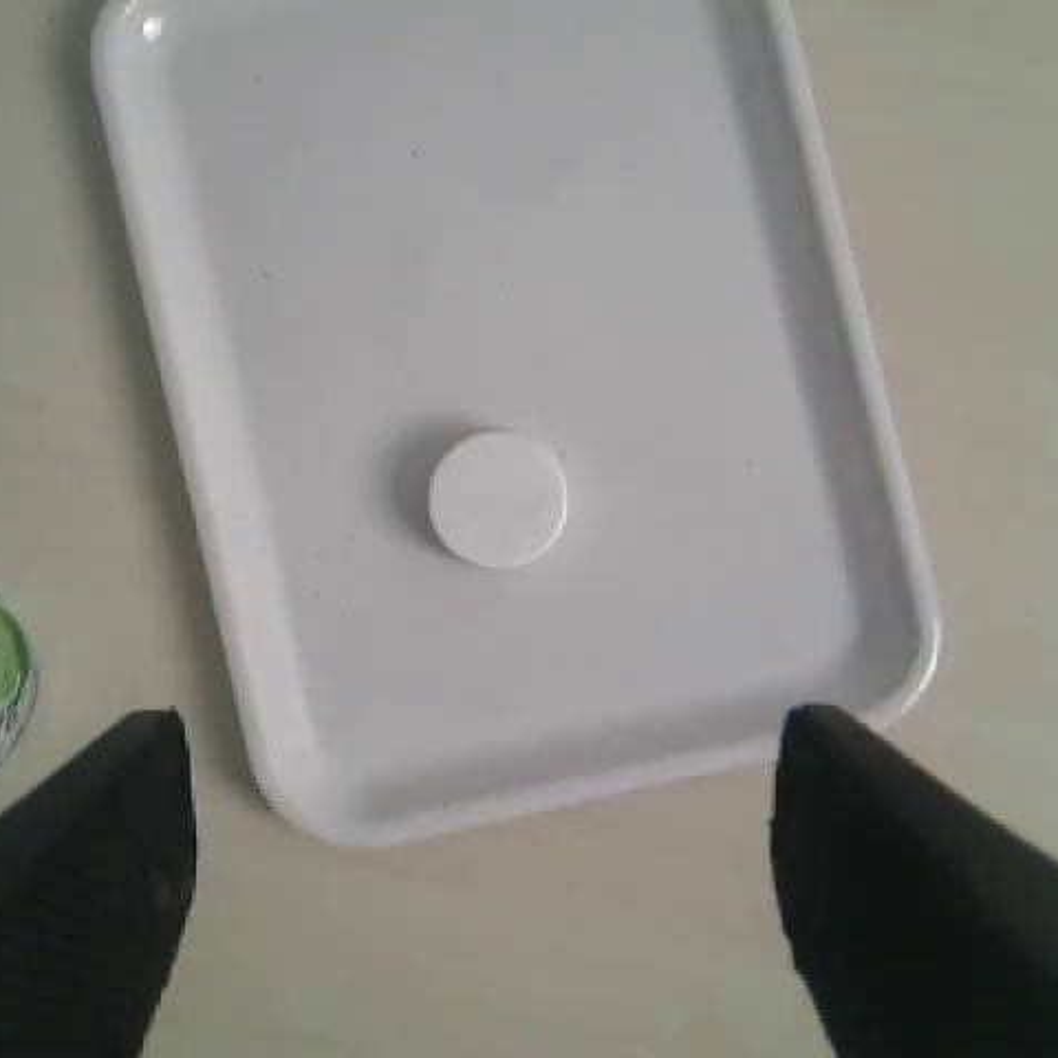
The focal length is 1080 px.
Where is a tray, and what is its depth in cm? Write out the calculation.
Pixel: (426, 225)
Edge pixels: (177, 442), (855, 285)
Size in pixels = sqrt((855 - 177)^2 + (442 - 285)^2) = 696 px
Real size: about 19.8 cm
Depth = focal length * real size / size in pixels = 1080 * 19.8 / 696 = 30.7 cm
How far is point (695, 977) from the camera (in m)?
0.310
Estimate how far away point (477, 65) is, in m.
0.320
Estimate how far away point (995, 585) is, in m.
0.313
